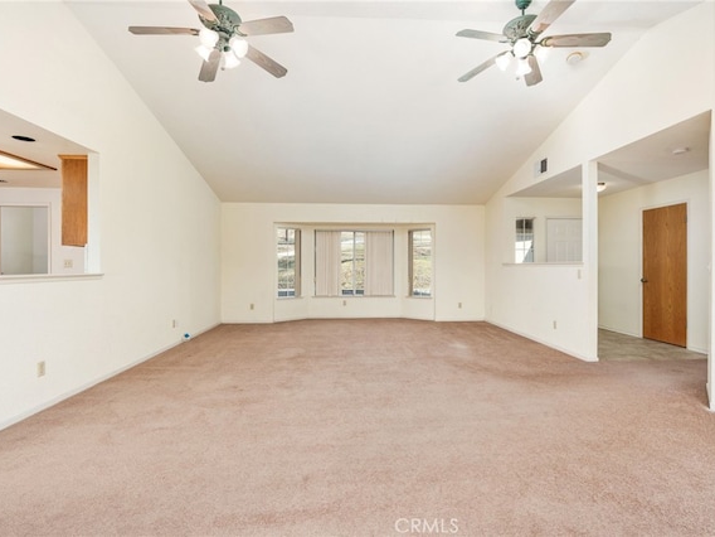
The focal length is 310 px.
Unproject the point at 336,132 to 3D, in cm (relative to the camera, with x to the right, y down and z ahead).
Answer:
(-27, -182, 424)

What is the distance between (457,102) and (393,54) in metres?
1.00

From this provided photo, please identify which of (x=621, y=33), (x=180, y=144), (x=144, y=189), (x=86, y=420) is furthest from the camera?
(x=180, y=144)

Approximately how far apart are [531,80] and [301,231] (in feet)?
16.2

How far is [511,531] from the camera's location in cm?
130

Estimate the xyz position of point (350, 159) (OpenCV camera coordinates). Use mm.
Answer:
(-91, -1654, 4791)

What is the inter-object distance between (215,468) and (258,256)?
487cm

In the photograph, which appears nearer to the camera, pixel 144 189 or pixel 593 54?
pixel 593 54

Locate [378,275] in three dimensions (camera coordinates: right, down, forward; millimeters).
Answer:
(477, 154, 6903)

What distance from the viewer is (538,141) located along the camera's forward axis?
14.4ft

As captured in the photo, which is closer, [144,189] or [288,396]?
[288,396]

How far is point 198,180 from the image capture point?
16.9ft

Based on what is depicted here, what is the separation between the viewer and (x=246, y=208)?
625 centimetres

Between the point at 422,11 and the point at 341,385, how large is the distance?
3.43m

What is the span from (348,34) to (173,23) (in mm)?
1591

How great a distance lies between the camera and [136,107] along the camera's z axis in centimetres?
365

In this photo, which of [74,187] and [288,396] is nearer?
[288,396]

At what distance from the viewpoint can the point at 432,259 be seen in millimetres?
6493

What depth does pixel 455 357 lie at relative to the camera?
383 cm

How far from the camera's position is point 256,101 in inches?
146

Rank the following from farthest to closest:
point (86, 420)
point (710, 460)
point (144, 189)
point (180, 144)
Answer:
point (180, 144) > point (144, 189) > point (86, 420) > point (710, 460)

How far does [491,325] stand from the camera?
230 inches

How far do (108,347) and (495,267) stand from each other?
5.81 meters
